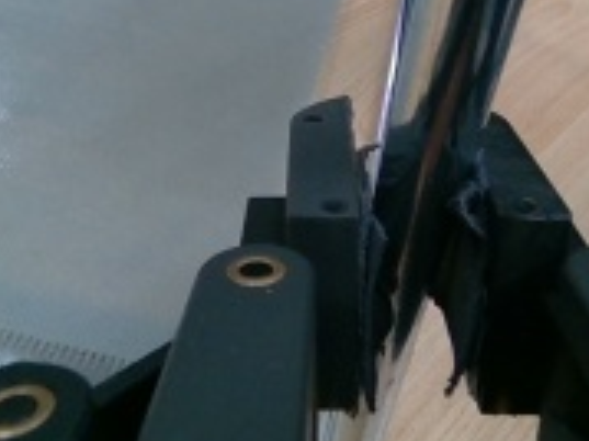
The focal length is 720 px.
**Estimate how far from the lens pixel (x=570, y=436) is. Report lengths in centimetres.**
7.6

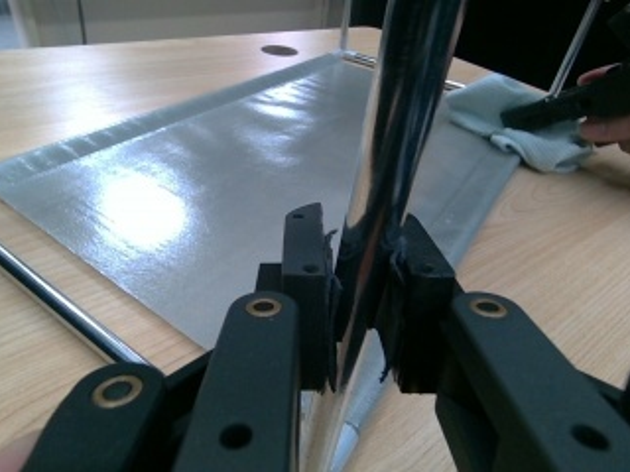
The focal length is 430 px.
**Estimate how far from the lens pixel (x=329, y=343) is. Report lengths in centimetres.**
8.5

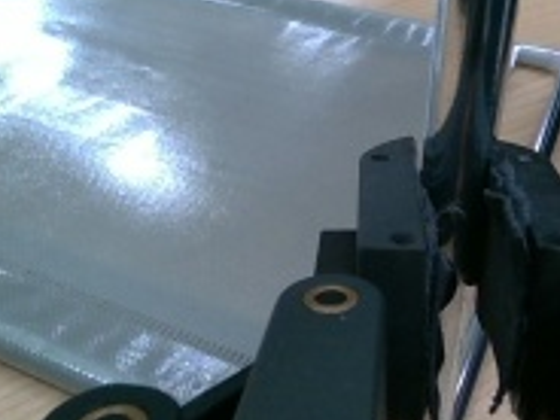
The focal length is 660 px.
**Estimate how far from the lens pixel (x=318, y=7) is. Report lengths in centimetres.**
39.3

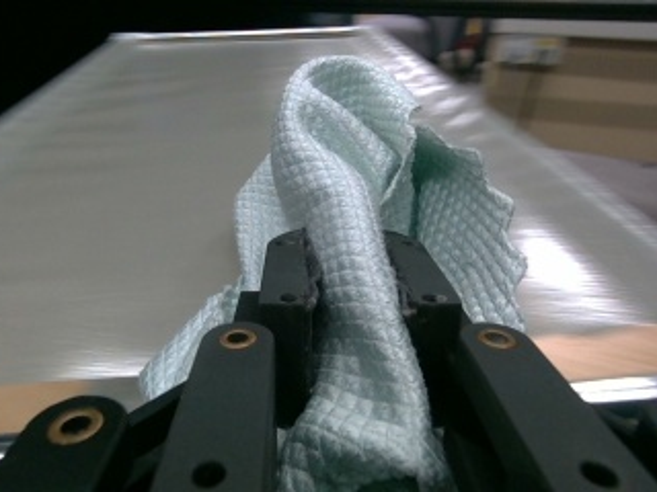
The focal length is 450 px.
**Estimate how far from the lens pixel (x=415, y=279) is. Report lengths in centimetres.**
8.6

